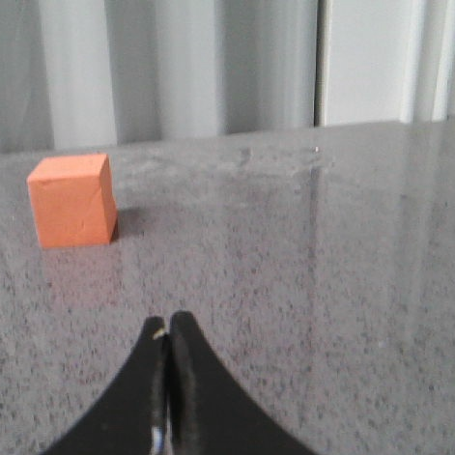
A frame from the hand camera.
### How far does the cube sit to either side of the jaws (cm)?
left 7.8

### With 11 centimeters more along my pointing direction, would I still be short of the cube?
Yes.

